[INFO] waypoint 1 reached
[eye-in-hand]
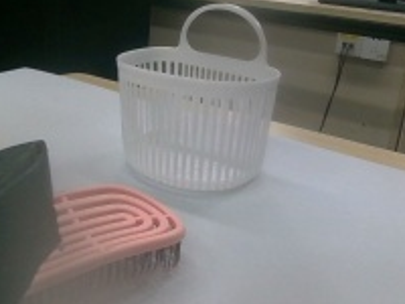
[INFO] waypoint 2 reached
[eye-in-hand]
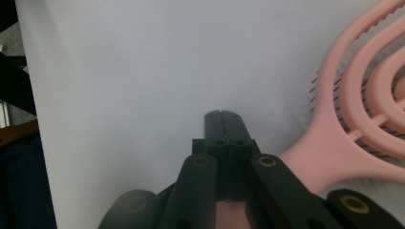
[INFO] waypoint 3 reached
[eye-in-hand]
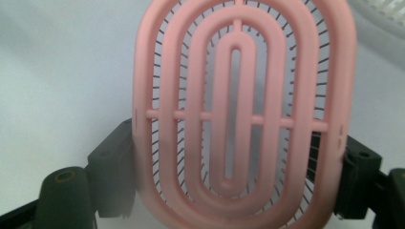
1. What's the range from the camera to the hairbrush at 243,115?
Roughly 7 centimetres.
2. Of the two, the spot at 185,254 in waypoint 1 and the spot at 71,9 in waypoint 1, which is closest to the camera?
Pretty sure it's the spot at 185,254 in waypoint 1.
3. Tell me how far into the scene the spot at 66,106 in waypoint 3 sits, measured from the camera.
That's 17 centimetres.
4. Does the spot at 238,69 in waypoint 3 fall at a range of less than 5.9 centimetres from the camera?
no
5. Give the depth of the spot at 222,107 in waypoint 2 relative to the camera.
It's about 12 centimetres away.
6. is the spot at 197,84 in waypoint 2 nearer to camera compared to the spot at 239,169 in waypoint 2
no
